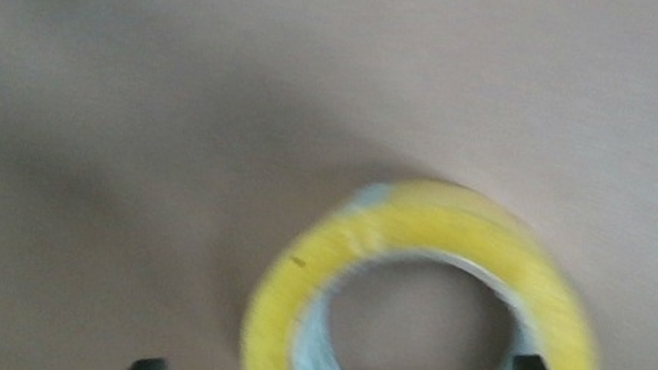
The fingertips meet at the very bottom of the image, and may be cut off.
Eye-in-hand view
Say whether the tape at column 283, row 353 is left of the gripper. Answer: Yes
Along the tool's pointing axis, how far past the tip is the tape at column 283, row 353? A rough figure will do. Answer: 4 centimeters
